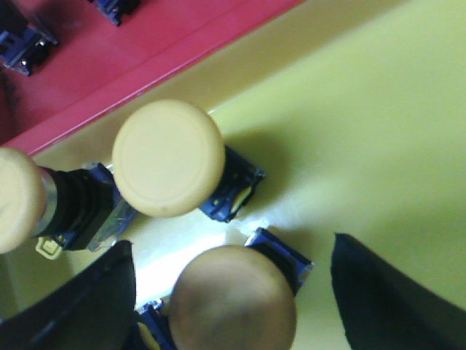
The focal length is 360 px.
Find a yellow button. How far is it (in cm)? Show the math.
Pixel: (169, 147)
Opposite edges: (168, 100), (168, 216)
Size in the image = 216 - 100 = 116 px
True size ~ 3.7 cm
Distance = focal length * true size / size in the image = 360 * 3.7 / 116 = 11.5 cm
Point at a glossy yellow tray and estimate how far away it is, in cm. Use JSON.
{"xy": [340, 96], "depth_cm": 18.1}
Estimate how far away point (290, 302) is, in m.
0.10
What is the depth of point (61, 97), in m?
0.22
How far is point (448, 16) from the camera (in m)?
0.17
